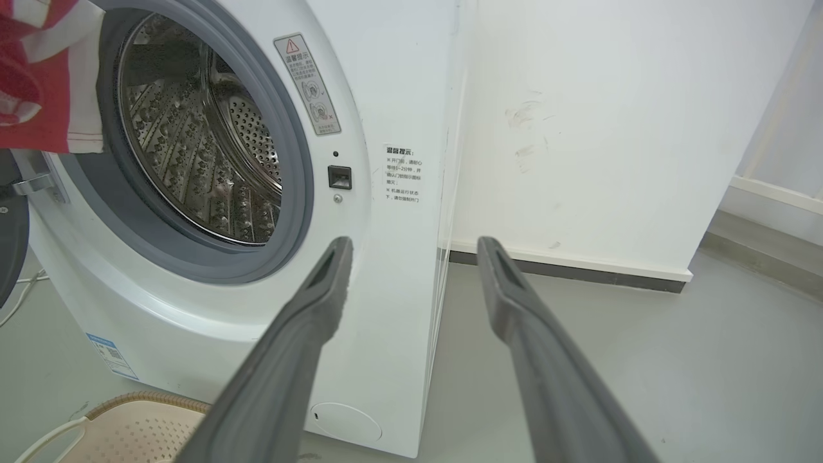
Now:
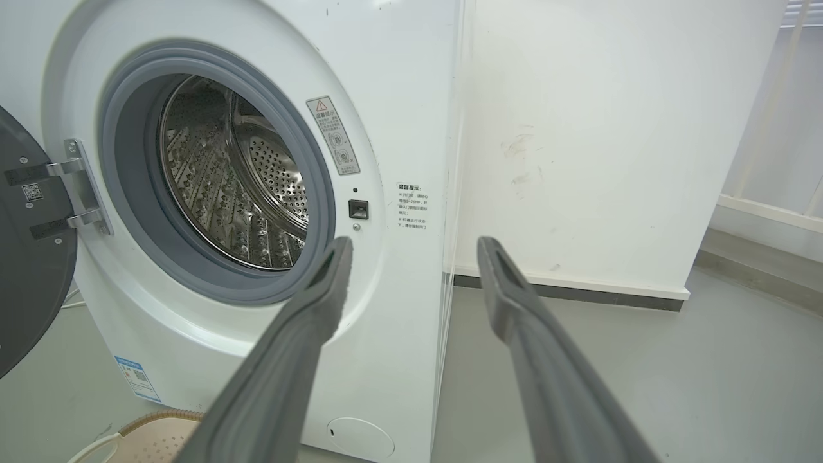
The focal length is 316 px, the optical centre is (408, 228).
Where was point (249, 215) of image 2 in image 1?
[230, 183]
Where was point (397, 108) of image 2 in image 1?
[385, 49]
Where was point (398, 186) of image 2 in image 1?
[386, 150]
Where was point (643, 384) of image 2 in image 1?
[641, 368]
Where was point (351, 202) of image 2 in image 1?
[331, 168]
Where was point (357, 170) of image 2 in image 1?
[338, 129]
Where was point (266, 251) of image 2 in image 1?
[248, 223]
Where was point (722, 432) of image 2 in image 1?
[720, 419]
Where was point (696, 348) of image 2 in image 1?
[696, 332]
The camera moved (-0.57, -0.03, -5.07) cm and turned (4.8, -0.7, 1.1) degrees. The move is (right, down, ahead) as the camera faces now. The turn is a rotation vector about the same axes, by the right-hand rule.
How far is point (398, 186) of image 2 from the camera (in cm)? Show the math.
Same point in image 1: (386, 150)
Lens distortion: small
With the camera's turn undone = (386, 150) rotated by (-4.8, 0.7, -1.1) degrees = (389, 178)
Parallax in x = 389 - 398 = -9 px, too small to triangulate
Estimated depth ≈ 31.4 cm
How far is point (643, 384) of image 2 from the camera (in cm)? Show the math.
Same point in image 1: (641, 368)
Lens distortion: too large to triangulate
Estimated depth ≈ 68.7 cm
